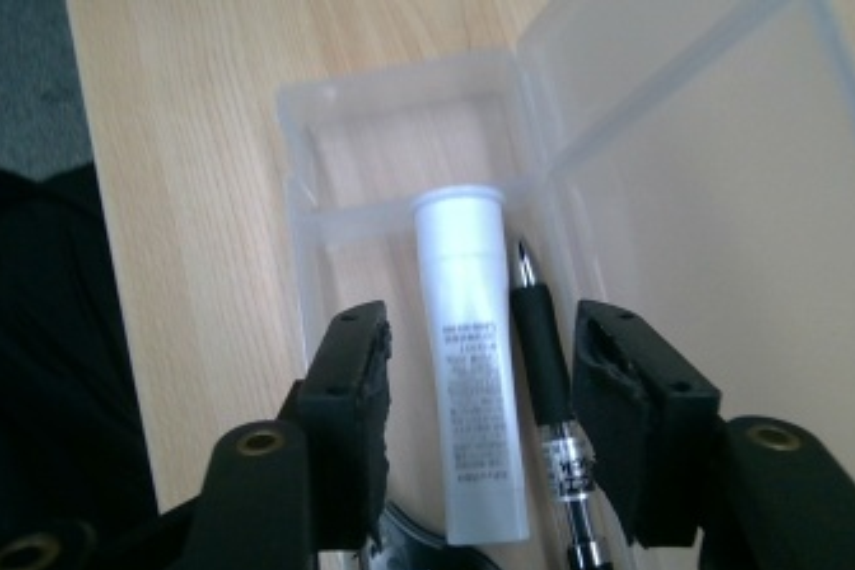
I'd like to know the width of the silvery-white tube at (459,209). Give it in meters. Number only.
0.019
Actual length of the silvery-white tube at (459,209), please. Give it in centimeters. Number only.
9.0
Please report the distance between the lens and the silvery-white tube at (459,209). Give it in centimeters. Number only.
14.7
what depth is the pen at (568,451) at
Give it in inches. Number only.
5.7
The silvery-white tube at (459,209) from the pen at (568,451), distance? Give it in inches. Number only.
2.7
